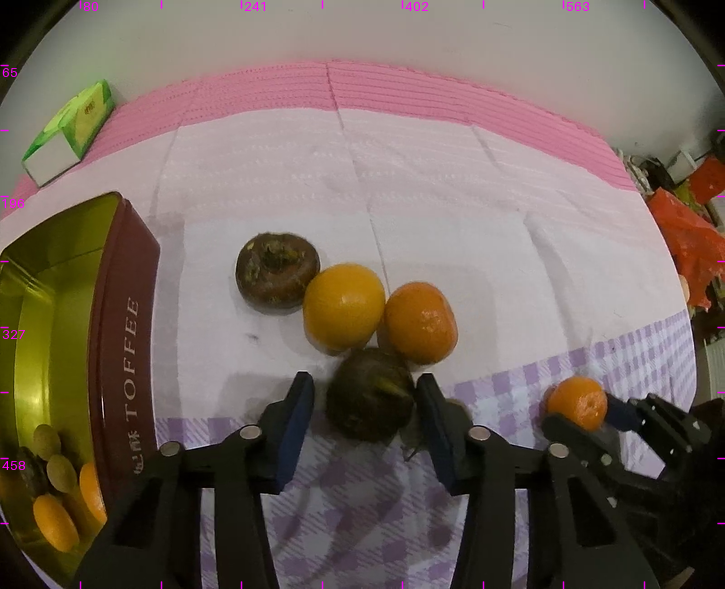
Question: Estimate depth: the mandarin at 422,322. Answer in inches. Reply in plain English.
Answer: Close to 4.4 in.

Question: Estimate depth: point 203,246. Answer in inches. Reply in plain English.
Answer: Maybe 5.6 in.

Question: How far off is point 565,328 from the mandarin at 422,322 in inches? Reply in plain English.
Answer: roughly 5.2 in

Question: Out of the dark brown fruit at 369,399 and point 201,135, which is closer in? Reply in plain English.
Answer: the dark brown fruit at 369,399

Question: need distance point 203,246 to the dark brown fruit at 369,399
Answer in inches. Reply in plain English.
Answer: Around 4.9 in, point to point.

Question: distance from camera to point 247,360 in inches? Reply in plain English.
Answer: It's about 4.9 in away.

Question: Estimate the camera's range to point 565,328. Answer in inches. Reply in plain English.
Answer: Estimated at 6.4 in.

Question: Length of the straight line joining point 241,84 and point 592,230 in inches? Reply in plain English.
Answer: Best guess: 16.4 in.

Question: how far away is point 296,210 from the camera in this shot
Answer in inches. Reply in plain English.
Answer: Around 6.3 in.

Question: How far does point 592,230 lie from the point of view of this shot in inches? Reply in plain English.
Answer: I'd say 8.5 in.

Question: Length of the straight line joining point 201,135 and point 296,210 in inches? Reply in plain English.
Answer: approx 5.2 in

